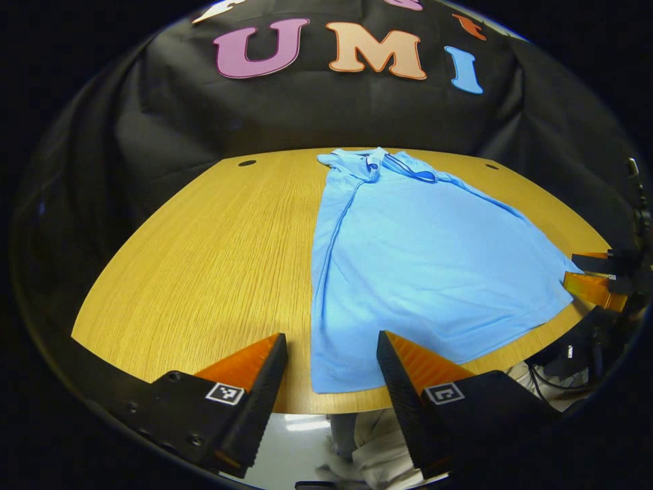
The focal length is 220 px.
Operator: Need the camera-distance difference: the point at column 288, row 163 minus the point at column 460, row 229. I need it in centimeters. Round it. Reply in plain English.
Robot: Depth difference is 27 cm.
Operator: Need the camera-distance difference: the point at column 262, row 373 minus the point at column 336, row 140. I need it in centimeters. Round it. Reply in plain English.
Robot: Depth difference is -58 cm.
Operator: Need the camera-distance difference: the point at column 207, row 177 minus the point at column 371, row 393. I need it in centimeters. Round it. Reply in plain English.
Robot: Depth difference is 40 cm.
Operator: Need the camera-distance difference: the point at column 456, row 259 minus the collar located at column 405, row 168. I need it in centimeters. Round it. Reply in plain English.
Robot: Depth difference is -19 cm.
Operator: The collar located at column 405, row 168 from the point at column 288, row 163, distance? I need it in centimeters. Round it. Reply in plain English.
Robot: About 30 cm apart.
